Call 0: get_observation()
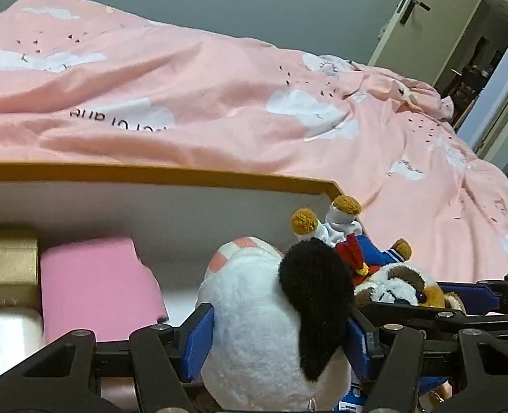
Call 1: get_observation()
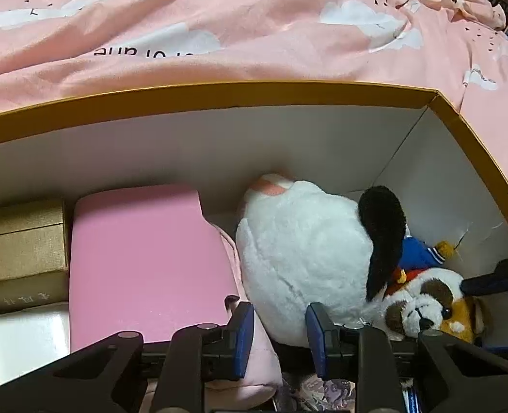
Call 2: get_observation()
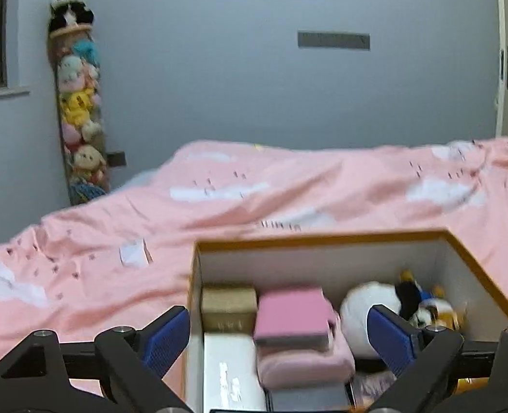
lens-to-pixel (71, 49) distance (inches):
69.0
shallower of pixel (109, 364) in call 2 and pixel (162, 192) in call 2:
pixel (109, 364) in call 2
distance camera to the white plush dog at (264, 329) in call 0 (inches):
4.9
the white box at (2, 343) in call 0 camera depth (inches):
7.3
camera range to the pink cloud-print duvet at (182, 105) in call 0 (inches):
19.9
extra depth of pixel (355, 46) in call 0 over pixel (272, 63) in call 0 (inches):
51.5
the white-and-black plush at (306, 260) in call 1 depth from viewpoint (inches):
6.6
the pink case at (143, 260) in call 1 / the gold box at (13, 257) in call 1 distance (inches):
2.7
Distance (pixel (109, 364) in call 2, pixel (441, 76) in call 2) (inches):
91.8
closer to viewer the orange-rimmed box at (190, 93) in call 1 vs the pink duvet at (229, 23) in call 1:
orange-rimmed box
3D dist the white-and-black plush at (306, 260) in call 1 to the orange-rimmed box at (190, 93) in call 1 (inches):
3.7
